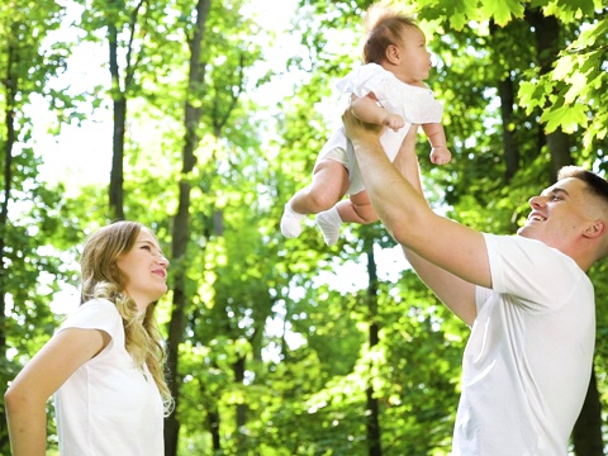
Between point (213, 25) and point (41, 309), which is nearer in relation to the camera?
point (41, 309)

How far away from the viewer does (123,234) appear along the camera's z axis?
458 cm

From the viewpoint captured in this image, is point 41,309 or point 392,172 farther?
point 41,309

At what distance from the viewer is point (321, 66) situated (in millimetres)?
16535

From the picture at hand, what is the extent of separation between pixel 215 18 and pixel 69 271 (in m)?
6.71

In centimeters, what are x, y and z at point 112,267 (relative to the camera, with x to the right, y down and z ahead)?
(-71, 15, 454)

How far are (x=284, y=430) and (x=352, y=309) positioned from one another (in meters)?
2.10

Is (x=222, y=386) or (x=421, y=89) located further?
(x=222, y=386)

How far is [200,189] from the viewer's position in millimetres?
20733

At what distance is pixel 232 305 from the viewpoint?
1046 inches

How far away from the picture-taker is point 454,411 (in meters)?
16.1

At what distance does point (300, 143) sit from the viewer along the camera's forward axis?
18.1 metres

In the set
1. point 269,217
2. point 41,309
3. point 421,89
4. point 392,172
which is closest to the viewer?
point 392,172

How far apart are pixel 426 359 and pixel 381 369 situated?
0.76 meters

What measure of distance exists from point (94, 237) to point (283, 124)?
897 inches

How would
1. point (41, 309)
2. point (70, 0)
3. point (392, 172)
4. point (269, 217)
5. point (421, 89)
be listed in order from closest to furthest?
point (392, 172) < point (421, 89) < point (41, 309) < point (70, 0) < point (269, 217)

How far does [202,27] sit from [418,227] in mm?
16037

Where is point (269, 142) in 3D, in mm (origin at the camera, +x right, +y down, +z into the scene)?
(-525, -1288, 18402)

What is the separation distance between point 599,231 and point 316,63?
13.7 m

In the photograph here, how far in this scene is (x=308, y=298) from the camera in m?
28.2

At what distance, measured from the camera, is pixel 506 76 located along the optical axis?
47.0 feet

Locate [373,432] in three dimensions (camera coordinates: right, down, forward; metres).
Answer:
(1.04, 3.09, 18.48)

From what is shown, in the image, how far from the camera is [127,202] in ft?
69.6
